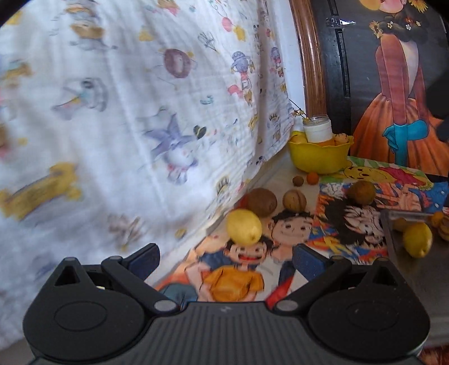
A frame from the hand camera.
Which side of the small orange at (312, 178) needs a block so the yellow fruit at (244, 226) can't slide sideways into it, left or right, from the camera's view?
=> Left
If pixel size alone were used to judge real size, would that method underestimate or overestimate the small orange at (312, 178) relative to the yellow fruit at (244, 226)?
=> Underestimate
Which side of the yellow fruit at (244, 226) is the midpoint between the small orange at (312, 178) and the yellow fruit at (244, 226), left or right?
=> Right
